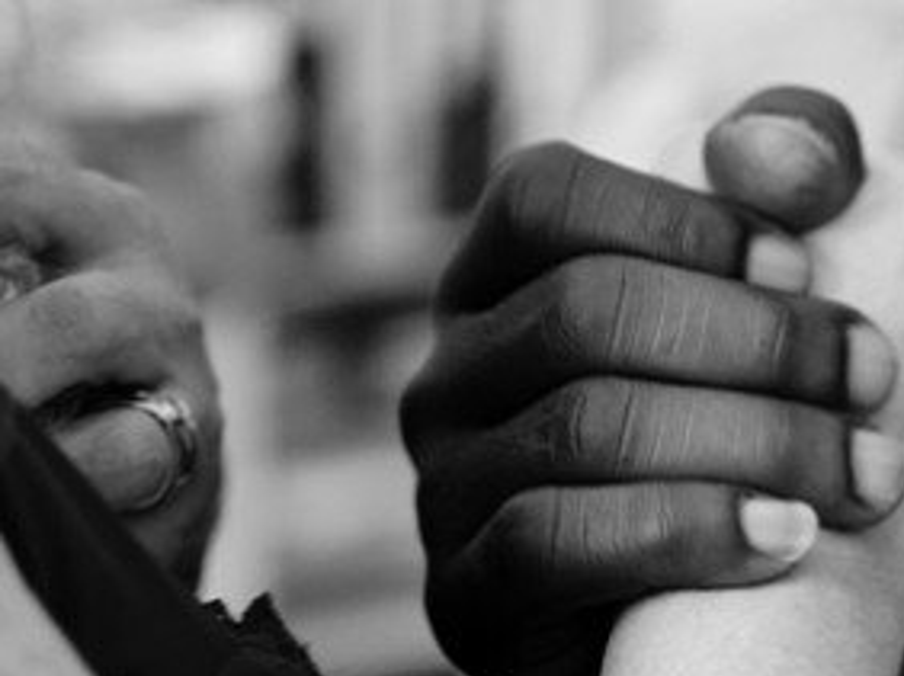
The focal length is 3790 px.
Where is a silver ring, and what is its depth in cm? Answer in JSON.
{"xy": [174, 434], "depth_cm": 71.0}
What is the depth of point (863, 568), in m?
0.703
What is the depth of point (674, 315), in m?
0.693
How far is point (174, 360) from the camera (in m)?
0.715
